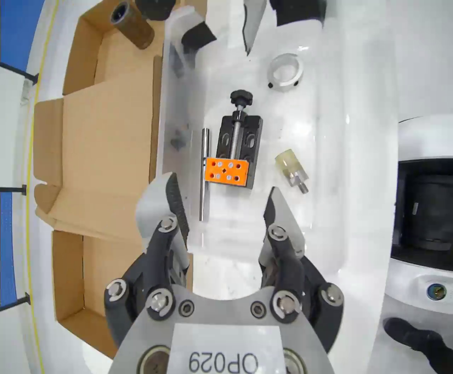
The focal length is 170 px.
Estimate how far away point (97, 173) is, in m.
0.316
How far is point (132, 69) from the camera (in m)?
0.361
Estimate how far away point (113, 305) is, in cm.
6.5
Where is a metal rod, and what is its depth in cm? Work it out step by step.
Pixel: (205, 132)
Endpoints: (203, 220), (205, 128)
Span in pixels = sqrt((205 - 203)^2 + (220 - 128)^2) = 92 px
Physical span: about 15.0 cm
Distance from the camera = focal length * physical span / span in pixels = 170 * 15.0 / 92 = 27.7 cm
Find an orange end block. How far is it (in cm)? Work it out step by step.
Pixel: (221, 170)
Endpoints: (206, 169), (247, 173)
Span in pixels = sqrt((247 - 206)^2 + (173 - 169)^2) = 41 px
Physical span: about 5.6 cm
Distance from the camera = focal length * physical span / span in pixels = 170 * 5.6 / 41 = 23.2 cm
